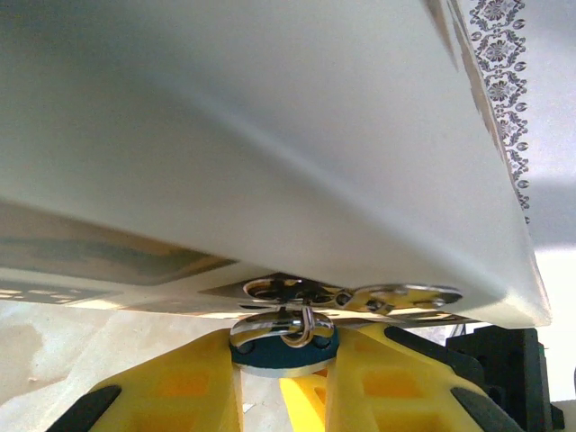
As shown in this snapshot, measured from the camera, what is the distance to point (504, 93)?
0.546 meters

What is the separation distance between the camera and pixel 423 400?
0.197ft

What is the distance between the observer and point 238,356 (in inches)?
3.01

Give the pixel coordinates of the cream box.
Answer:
(270, 162)

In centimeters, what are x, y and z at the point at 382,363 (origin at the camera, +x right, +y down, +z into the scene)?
(2.1, 3.0, 7.3)

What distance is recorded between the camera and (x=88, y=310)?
0.425ft

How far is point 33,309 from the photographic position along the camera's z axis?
11.6 cm

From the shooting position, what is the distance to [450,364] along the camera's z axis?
0.128 m

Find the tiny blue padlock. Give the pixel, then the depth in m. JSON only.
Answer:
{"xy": [281, 351], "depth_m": 0.079}

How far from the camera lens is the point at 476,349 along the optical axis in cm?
15.2

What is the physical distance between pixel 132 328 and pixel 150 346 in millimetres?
13

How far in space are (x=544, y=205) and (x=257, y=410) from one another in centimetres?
56.3

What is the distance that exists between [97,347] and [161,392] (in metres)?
0.085

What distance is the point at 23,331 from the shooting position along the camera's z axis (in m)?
0.113

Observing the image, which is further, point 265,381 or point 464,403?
point 265,381

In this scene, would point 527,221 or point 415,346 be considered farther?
point 527,221

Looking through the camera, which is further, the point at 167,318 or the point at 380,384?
the point at 167,318

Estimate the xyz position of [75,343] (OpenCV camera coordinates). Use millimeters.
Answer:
(-74, 45, 126)

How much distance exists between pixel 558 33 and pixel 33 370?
681 mm
